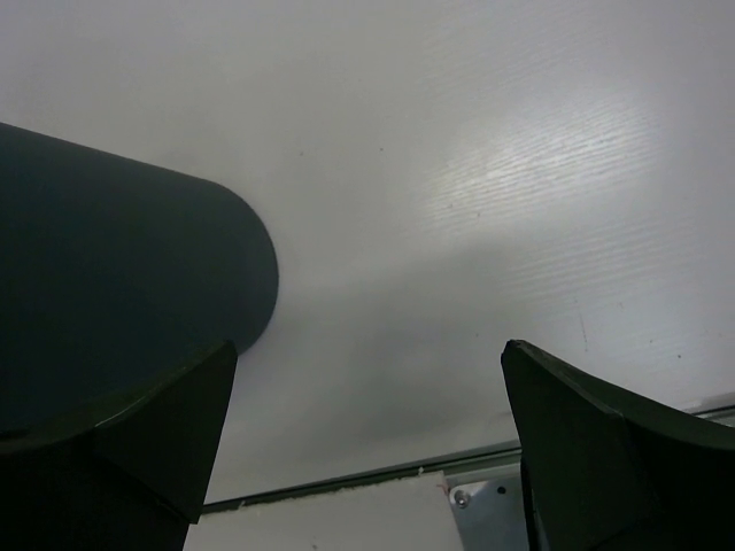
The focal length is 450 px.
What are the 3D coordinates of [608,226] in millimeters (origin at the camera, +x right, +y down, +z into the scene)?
(157, -37, 303)

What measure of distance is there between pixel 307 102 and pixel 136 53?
5.91 inches

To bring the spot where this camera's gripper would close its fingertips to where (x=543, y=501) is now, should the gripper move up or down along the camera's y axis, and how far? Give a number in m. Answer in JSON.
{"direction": "down", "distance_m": 0.035}

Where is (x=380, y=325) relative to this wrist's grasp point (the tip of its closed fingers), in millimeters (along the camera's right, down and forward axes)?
(6, 12, 195)

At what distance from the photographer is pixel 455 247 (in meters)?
0.33

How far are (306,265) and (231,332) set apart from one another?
3.28 inches

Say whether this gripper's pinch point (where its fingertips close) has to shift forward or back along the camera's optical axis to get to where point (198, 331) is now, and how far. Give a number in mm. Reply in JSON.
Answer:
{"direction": "forward", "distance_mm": 98}

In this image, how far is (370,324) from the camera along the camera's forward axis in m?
0.34

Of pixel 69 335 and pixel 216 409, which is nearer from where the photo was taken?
pixel 216 409

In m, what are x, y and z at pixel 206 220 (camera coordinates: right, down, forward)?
(-0.100, -0.035, 0.265)

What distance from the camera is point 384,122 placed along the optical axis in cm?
32.4

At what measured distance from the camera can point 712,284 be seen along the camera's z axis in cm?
29.5

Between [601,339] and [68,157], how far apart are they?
325 millimetres

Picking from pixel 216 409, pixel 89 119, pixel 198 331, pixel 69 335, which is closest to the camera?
pixel 216 409

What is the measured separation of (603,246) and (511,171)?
80 mm

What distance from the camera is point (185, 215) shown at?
0.25 m

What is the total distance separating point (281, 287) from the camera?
0.36 m

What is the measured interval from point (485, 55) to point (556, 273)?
157 millimetres

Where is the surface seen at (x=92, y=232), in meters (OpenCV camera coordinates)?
(-0.109, -0.019, 0.173)

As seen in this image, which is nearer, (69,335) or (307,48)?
(69,335)

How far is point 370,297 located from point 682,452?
0.28 meters

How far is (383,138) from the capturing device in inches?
12.84

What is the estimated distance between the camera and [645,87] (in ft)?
0.95

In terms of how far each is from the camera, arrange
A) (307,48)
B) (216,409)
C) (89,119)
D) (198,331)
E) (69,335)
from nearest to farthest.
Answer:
(216,409) → (69,335) → (198,331) → (307,48) → (89,119)

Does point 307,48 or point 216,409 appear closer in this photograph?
point 216,409

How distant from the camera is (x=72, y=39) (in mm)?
365

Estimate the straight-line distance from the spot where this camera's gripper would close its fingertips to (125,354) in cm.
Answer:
11.0
